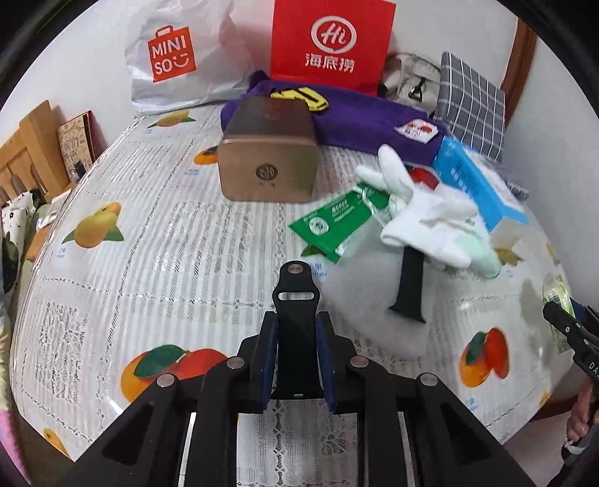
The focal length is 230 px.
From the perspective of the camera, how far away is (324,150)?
0.266 meters

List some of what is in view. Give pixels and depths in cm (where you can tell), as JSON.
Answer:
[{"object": "gold box", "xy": [268, 165], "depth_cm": 17.1}, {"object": "mint cloth", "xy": [483, 255], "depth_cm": 14.6}, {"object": "fruit-print tablecloth", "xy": [150, 262], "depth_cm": 15.5}, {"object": "green packet", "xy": [333, 221], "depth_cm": 19.3}, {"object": "white shopping bag", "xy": [176, 60]}]

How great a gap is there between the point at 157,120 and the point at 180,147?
14.3 centimetres

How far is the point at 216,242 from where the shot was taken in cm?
17.3

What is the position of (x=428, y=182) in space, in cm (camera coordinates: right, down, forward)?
(18.1, -10.7, 26.4)

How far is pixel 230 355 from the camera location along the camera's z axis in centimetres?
12.8

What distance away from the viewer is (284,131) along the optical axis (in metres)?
0.163

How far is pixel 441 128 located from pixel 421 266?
33.7 centimetres

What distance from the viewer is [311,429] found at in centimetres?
10.8

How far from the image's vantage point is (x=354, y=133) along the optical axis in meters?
0.257

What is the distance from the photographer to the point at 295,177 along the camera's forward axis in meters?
0.183

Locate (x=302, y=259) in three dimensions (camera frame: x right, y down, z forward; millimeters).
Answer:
(5, -1, 171)

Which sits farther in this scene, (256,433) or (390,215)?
(390,215)

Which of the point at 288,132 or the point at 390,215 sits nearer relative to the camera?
the point at 288,132

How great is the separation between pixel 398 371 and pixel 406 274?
3.02 inches

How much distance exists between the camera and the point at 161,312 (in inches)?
5.35

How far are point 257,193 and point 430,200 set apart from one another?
0.481 ft
